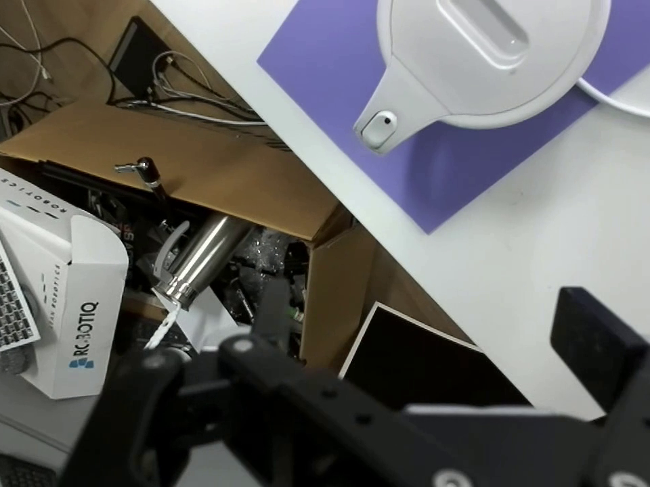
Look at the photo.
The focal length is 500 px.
Question: Tell me how far into the scene pixel (558, 155) sits, measured from the camera. [centimeters]
Answer: I'd estimate 45.6 centimetres.

Question: Let me know the depth of pixel (3, 118). [centimeters]
Answer: I'd estimate 170.2 centimetres.

Question: Estimate the camera's range to pixel (584, 455). [centimeters]
Answer: 8.4 centimetres.

